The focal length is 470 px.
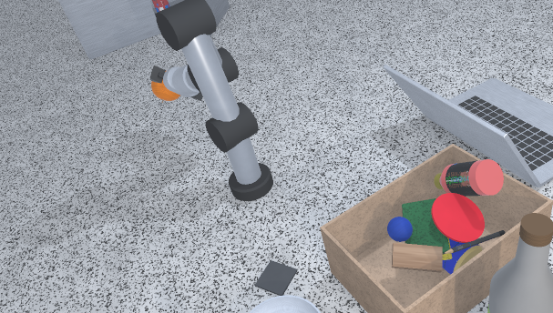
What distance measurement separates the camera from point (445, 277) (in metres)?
0.77

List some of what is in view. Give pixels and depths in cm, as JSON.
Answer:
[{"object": "tile", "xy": [276, 277], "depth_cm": 84.6}, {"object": "pencil", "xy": [475, 242], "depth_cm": 70.4}, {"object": "bottle", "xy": [525, 298], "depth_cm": 49.4}]

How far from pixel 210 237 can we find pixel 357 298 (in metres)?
0.34

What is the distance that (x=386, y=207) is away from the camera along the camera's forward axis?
32.27 inches

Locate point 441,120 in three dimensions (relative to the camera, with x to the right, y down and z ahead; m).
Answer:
(0.364, -0.080, 1.010)

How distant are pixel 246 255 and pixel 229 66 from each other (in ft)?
1.25

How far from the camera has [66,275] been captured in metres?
0.98

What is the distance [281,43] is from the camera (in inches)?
63.16

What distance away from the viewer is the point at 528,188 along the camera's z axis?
28.36 inches

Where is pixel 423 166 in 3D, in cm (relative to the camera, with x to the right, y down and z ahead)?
(26.1, 1.8, 81.8)

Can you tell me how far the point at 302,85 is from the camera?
135.6 cm

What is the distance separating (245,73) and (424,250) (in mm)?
952

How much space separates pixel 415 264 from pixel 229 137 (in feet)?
1.39

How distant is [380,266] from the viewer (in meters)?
0.81

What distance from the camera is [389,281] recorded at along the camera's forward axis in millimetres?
787
